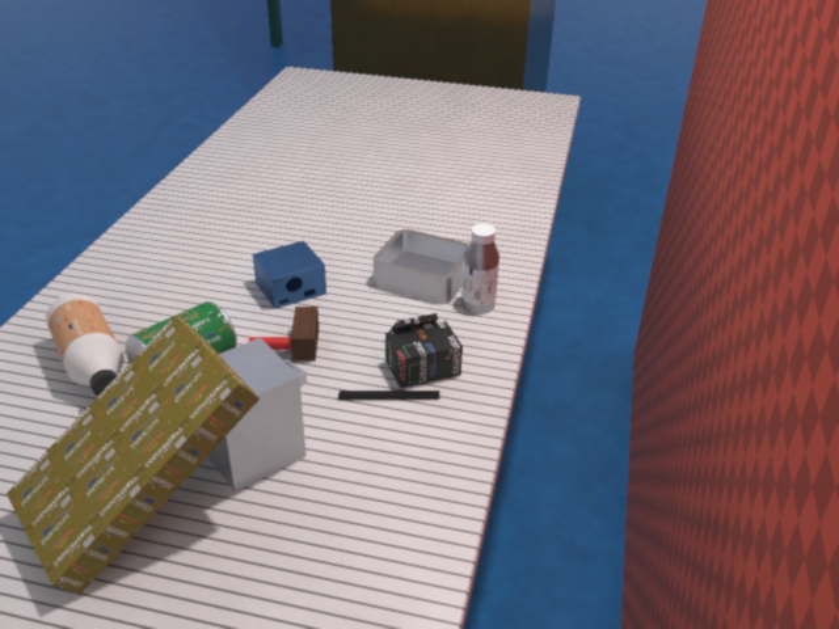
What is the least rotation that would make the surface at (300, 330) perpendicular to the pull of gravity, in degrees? 0
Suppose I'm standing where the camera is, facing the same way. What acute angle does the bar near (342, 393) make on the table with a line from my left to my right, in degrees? 2
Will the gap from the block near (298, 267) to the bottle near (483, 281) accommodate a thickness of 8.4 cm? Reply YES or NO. YES
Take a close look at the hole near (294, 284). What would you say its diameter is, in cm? 2.4
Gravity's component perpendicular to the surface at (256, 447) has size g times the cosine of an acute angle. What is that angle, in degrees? 90
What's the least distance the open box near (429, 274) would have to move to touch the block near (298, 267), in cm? 6.8
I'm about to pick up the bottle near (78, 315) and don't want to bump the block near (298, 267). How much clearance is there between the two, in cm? 20.7
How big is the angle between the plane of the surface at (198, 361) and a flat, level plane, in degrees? 33
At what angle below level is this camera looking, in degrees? 35
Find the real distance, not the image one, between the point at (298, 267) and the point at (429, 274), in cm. 17.5
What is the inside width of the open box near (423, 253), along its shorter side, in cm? 8.9
